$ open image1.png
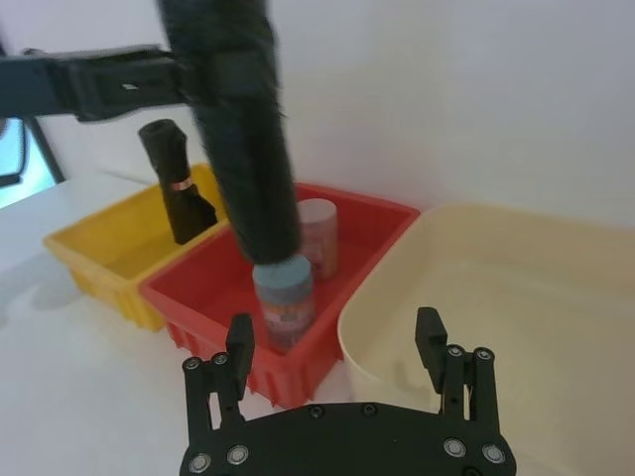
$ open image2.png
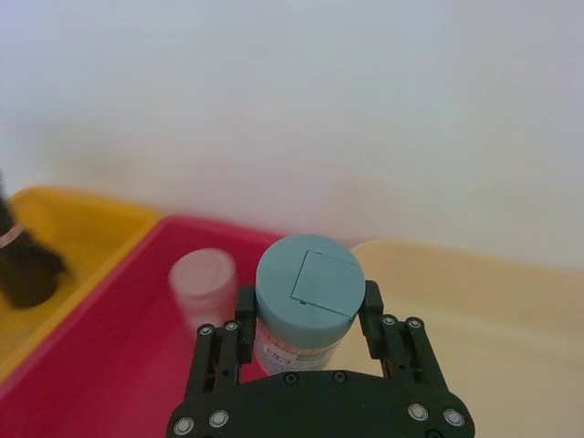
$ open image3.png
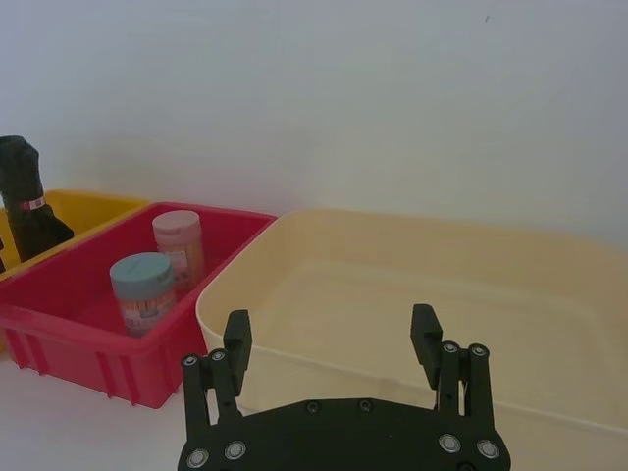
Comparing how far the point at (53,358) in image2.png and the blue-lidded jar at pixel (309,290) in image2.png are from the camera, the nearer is the blue-lidded jar at pixel (309,290) in image2.png.
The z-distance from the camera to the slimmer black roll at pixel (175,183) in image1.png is 19 inches.
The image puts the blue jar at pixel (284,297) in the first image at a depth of 13 inches.
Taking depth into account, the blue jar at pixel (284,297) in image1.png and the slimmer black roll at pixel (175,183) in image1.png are 10 inches apart.
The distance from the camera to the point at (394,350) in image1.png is 14 inches.
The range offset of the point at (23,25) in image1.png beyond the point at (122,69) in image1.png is 21 inches.
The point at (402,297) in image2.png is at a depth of 14 inches.
